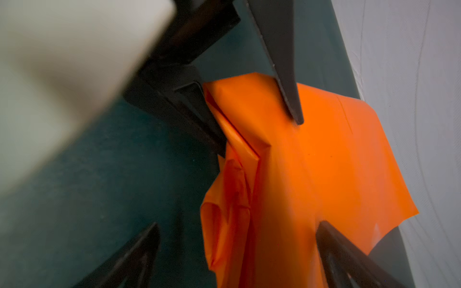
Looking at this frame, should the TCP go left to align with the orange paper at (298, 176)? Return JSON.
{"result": false}
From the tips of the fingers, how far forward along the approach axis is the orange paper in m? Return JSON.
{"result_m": 0.020}
